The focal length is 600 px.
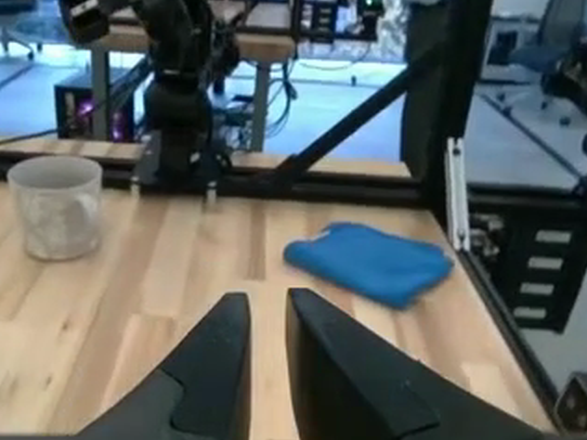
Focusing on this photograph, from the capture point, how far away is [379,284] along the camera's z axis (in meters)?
0.68

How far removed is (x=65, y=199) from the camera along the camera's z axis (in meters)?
0.63

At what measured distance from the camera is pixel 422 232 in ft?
2.74

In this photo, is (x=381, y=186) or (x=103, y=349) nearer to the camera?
(x=103, y=349)

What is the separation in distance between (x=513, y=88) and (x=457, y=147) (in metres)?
4.78

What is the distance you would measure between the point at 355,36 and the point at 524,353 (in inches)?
68.93

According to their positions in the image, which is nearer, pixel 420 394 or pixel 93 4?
pixel 420 394

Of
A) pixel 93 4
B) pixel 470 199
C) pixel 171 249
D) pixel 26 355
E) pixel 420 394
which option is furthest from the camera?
pixel 470 199

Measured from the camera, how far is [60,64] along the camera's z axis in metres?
4.75

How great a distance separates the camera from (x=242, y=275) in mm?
688

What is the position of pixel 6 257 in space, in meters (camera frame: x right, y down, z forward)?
(-0.332, 0.043, 0.659)

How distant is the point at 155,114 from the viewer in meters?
0.81

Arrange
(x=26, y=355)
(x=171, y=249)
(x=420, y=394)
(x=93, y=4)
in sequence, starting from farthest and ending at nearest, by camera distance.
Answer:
(x=171, y=249), (x=93, y=4), (x=26, y=355), (x=420, y=394)

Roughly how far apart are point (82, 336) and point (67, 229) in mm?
151

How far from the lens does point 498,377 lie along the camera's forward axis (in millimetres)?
580

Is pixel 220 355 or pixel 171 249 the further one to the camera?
pixel 171 249

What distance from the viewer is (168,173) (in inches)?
33.87

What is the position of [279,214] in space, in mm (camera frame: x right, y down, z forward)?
(-22, -8, 844)

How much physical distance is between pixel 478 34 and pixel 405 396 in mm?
808

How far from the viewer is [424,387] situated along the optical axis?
7.1 centimetres

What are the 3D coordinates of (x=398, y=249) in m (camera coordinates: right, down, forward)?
(0.125, 0.036, 0.762)

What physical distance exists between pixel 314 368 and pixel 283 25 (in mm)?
2338

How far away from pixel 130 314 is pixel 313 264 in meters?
0.22
